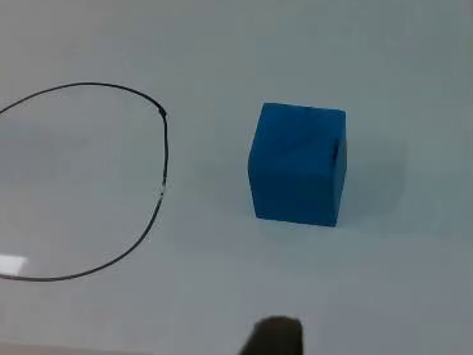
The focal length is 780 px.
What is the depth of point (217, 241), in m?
0.462
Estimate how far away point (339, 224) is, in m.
0.466
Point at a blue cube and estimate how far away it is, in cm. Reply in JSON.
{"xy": [297, 161], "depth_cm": 42.9}
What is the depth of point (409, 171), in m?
0.491
